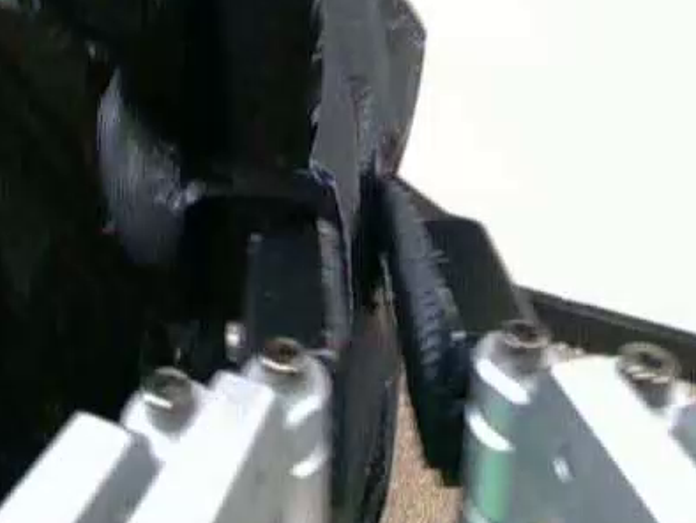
What's the distance to point x=566, y=152 from the camera position? (in cm)
Answer: 50.5
I'd like to know how much farther point x=536, y=227 is than point x=654, y=41 from where the camera is. (in cm)
Answer: 13.8
Find the distance between point x=484, y=168 and the camera. (in cm)
Answer: 53.4
how far between point x=559, y=46 and point x=566, y=152
(in cm)
Answer: 8.4
90 cm: is point x=543, y=89 farther than that from the camera? (Y/N)
Answer: N
How far is point x=544, y=156 from where the picture was taken? (in cm)
Answer: 51.1
I'm wondering how far point x=536, y=227 is from point x=654, y=41. (in cm)
Answer: 17.2
